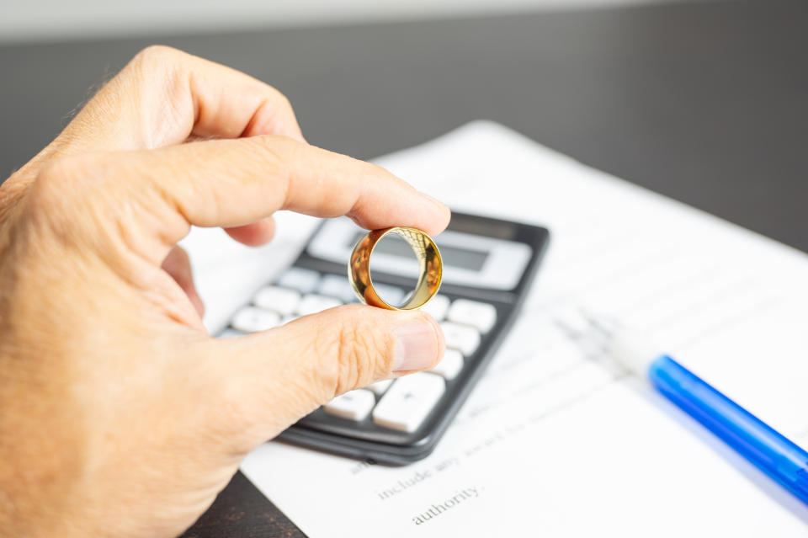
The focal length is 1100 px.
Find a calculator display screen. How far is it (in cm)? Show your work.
Location: (446, 253)
Opposite edges: (353, 239), (485, 261)
Apparent size = sqrt((485 - 353)^2 + (261 - 239)^2) = 134 px
Real size ≈ 4.6 cm
Depth = focal length * real size / apparent size = 1100 * 4.6 / 134 = 37.8 cm
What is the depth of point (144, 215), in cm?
25.4
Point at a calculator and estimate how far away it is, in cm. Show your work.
Location: (456, 306)
Opposite edges: (279, 437), (542, 227)
Apparent size = sqrt((542 - 279)^2 + (437 - 227)^2) = 337 px
Real size ≈ 10.5 cm
Depth = focal length * real size / apparent size = 1100 * 10.5 / 337 = 34.3 cm
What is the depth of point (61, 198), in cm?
25.2
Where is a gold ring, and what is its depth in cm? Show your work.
Location: (424, 264)
Opposite edges: (348, 269), (443, 265)
Apparent size = sqrt((443 - 348)^2 + (269 - 265)^2) = 95 px
Real size ≈ 2.6 cm
Depth = focal length * real size / apparent size = 1100 * 2.6 / 95 = 30.1 cm
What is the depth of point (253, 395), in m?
0.256
